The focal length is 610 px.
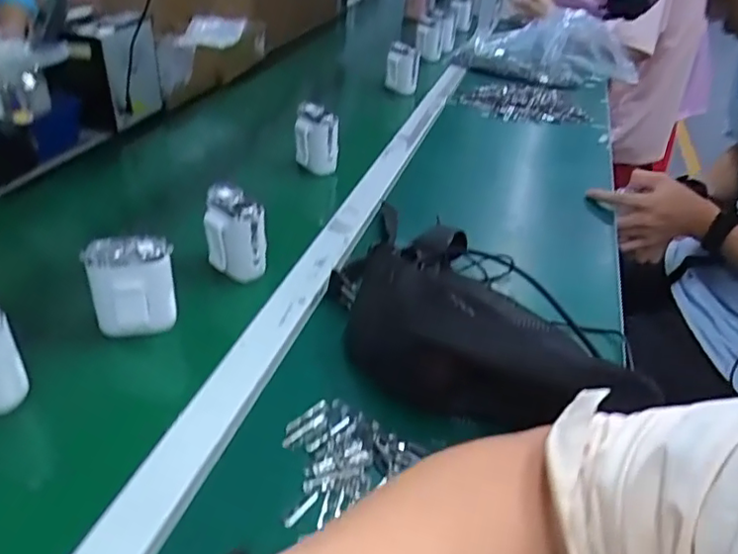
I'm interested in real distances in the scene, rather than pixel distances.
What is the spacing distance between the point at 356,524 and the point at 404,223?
77.1cm

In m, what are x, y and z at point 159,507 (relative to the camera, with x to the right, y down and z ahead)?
(-0.144, 0.159, 0.417)

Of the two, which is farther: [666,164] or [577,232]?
[666,164]

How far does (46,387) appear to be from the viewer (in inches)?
20.78

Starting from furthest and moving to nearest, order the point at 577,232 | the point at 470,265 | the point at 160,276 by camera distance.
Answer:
the point at 577,232 > the point at 470,265 > the point at 160,276

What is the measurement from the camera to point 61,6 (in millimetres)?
787

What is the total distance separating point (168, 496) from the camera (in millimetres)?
425

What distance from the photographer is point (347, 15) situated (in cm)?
188.4

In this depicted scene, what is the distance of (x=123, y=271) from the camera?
514 mm

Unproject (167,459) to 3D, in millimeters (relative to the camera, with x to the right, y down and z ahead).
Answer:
(-145, 132, 438)

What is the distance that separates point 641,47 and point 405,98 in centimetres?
64.3

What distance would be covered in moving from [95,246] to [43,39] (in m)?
0.468

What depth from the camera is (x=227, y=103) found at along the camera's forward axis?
1.293 meters

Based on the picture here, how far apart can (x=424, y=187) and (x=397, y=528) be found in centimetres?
73.1

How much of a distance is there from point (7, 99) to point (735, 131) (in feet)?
3.433

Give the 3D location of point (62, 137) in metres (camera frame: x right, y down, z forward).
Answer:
(-0.439, -0.201, 0.869)

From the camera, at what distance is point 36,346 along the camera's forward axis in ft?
1.715

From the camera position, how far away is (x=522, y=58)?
1338 millimetres

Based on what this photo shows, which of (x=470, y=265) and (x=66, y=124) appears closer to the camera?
(x=470, y=265)

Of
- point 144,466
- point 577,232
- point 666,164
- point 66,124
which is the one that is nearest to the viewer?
point 144,466

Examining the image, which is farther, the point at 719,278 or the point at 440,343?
the point at 719,278

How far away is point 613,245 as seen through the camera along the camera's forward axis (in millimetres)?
796

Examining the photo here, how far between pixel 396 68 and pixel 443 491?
1015 mm
